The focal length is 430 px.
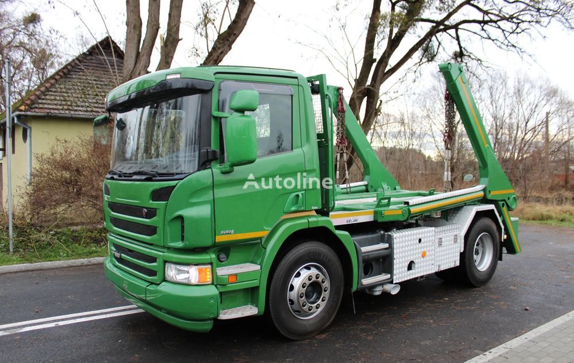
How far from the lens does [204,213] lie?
370 cm

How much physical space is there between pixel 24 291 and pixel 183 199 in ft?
13.9

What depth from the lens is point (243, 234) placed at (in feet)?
12.9

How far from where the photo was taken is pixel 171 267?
12.5 ft

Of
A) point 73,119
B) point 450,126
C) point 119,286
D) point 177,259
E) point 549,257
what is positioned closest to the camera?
point 177,259

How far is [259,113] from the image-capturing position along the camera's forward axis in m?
4.14

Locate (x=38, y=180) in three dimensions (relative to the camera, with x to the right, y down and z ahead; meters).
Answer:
(-5.35, -0.03, 9.20)

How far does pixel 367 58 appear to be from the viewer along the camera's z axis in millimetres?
16344

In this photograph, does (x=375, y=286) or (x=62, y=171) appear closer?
(x=375, y=286)

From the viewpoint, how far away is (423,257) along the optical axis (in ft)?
18.3

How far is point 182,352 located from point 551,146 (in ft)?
97.1

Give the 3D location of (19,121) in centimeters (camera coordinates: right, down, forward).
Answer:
(-819, -184, 1308)

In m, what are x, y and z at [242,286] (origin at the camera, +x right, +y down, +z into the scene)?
(-0.40, 0.95, 3.87)

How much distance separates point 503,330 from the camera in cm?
472

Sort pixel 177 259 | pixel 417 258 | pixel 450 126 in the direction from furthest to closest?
pixel 450 126 → pixel 417 258 → pixel 177 259

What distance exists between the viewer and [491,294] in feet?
20.2

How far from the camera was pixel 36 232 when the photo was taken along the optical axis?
29.8 ft

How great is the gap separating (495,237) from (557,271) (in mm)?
1866

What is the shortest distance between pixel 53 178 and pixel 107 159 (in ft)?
3.85

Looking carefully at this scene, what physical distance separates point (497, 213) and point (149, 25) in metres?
8.73

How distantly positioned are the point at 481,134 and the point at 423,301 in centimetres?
288

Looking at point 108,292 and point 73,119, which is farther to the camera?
point 73,119

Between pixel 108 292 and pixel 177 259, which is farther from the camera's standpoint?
pixel 108 292
